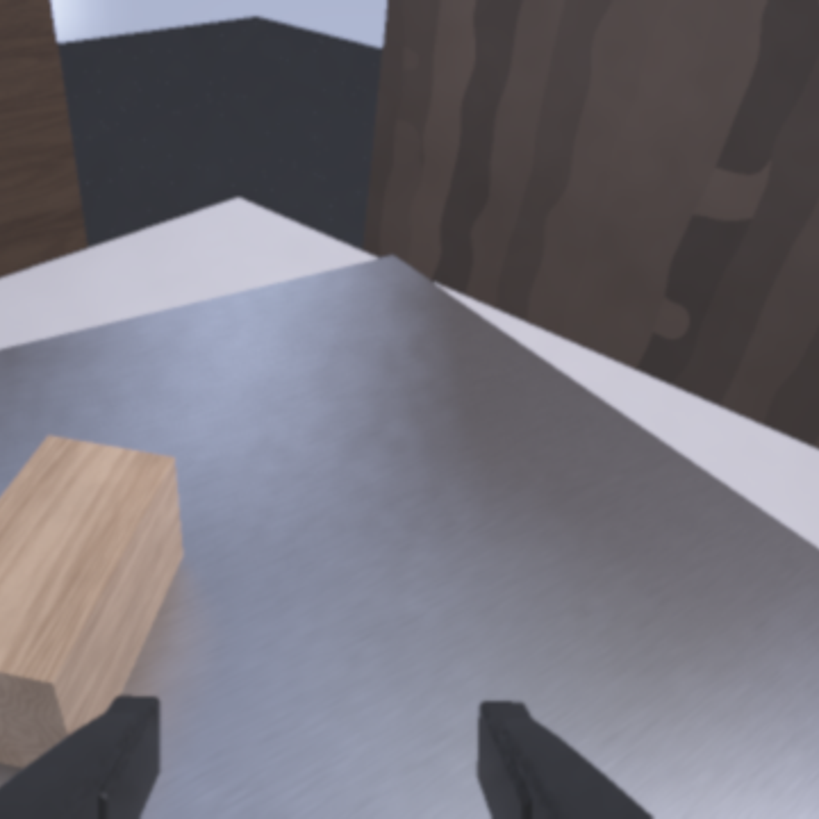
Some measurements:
1. What is the up/down distance the TCP must travel in the tool frame to align with the block? Answer in metres. Digits only. Count down as positive.
-0.015
2. What is the up/down distance the TCP must travel in the tool frame to align with the spot at 287,233? Answer in metres. Digits only. Use signs: + is down.
-0.183
3. What is the up/down distance the TCP must travel in the tool frame to align with the spot at 467,501? Answer in metres. Digits only. Positive means down.
-0.023
4. Looking at the image, how far left or right of the fingertips is the block? Answer in metres. Digits only. Use signs: + is right.
-0.080
5. From the wrist camera, does the spot at 467,501 show up left or right of the gripper?
right
6. Looking down from my wrist, is the spot at 287,233 off to my left?
yes
7. Along the approach axis only, how far from the fingertips to the block? Answer in metres. Digits only.
0.048
